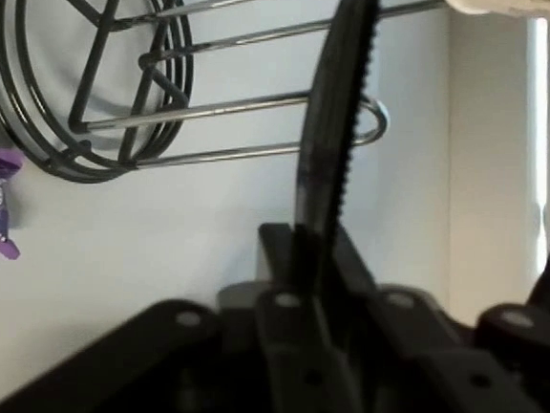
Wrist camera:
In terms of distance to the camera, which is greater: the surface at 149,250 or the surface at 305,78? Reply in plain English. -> I'd go with the surface at 305,78.
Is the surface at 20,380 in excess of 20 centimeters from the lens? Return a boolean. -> true
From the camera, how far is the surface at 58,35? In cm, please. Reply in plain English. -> It's roughly 42.1 centimeters from the lens.
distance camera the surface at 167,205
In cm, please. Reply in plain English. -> I'd estimate 51.6 centimeters.
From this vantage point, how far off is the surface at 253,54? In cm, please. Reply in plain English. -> Close to 62.2 centimeters.
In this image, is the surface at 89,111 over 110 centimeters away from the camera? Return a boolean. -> false
